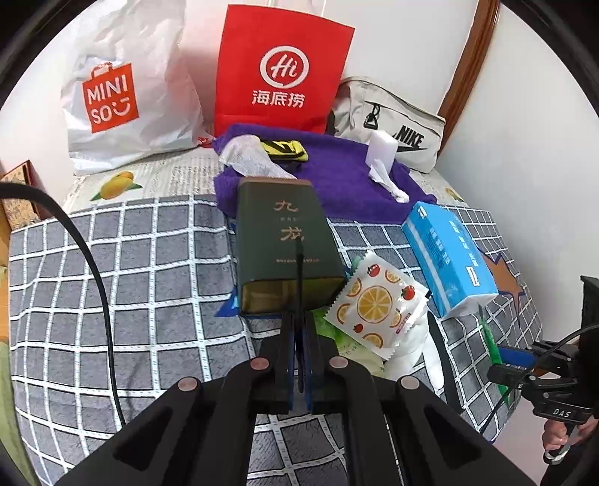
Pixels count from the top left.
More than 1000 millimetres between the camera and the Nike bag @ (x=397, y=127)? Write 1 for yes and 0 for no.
0
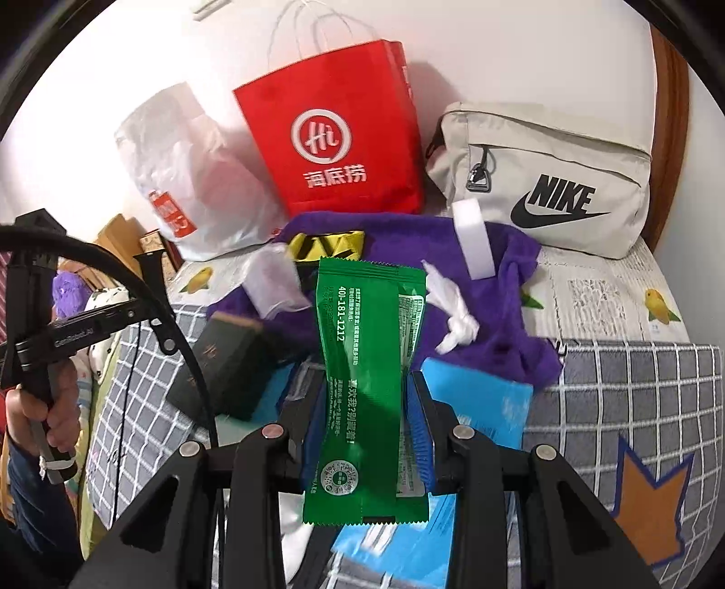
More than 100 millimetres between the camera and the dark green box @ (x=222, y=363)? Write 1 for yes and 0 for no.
1
